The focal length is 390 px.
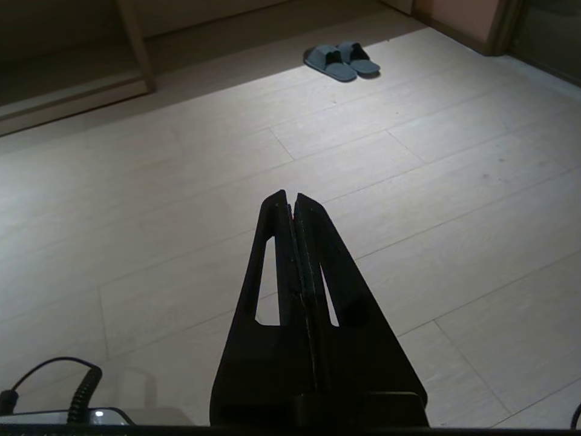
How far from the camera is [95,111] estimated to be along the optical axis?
140.2cm

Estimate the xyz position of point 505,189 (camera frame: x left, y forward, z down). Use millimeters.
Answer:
(-538, 1025, -71)

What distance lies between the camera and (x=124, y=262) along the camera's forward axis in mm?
918

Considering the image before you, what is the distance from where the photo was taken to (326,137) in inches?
47.83

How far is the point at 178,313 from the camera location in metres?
0.818

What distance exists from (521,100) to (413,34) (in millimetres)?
581

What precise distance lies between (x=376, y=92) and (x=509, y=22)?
1.735ft

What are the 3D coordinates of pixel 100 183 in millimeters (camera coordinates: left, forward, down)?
(568, 1122, -104)

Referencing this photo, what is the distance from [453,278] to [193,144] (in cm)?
83.9

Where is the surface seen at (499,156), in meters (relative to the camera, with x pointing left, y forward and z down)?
(-0.569, 1.110, -0.168)

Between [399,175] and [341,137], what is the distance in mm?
230

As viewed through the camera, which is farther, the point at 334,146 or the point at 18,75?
the point at 18,75

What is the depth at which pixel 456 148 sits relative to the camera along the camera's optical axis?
1.146 m

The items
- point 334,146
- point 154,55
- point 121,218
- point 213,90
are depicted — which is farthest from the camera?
point 154,55

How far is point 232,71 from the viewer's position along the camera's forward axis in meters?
1.543

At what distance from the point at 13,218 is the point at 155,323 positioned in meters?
0.585

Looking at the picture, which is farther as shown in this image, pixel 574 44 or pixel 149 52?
pixel 149 52

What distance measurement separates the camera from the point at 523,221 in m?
0.950

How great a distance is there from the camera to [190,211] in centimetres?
102.6

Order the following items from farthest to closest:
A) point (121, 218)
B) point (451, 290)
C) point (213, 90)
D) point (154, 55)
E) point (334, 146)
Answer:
point (154, 55), point (213, 90), point (334, 146), point (121, 218), point (451, 290)

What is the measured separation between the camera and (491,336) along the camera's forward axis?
0.760m

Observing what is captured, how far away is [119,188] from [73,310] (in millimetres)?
400

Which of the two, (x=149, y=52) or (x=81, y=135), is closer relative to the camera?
(x=81, y=135)
